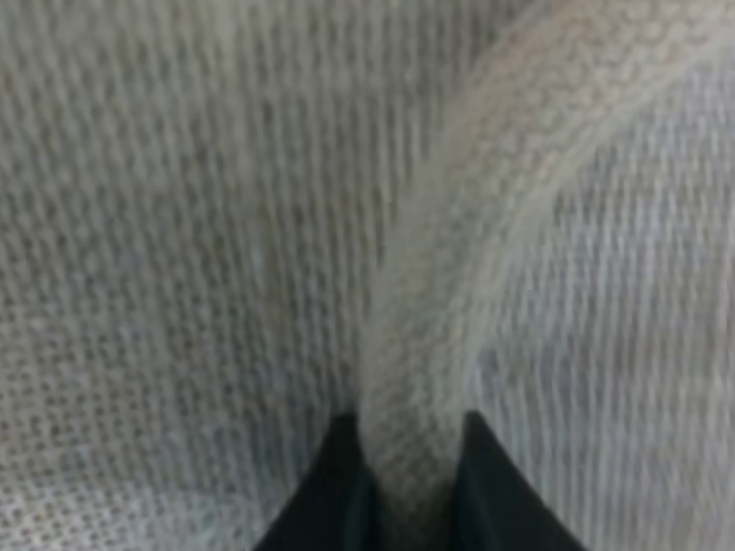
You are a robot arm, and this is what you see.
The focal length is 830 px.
depth of the spot at (71, 372)
(A) 6 cm
(B) 12 cm
(C) 47 cm
(D) 24 cm
Answer: (B)
Tell me the distance between the camera and the spot at (678, 327).
(A) 12 cm
(B) 8 cm
Answer: (A)
Has the spot at (672, 431) got more than 10 cm of space between it and the camera?
(A) Yes
(B) No
Answer: (A)
Is the spot at (440, 542) nearer than 30 cm to the camera or not?
(A) No
(B) Yes
Answer: (B)
From the spot at (575, 297), how far is the spot at (440, 542)? [centimetres] No need to be exact.
Answer: 4 cm
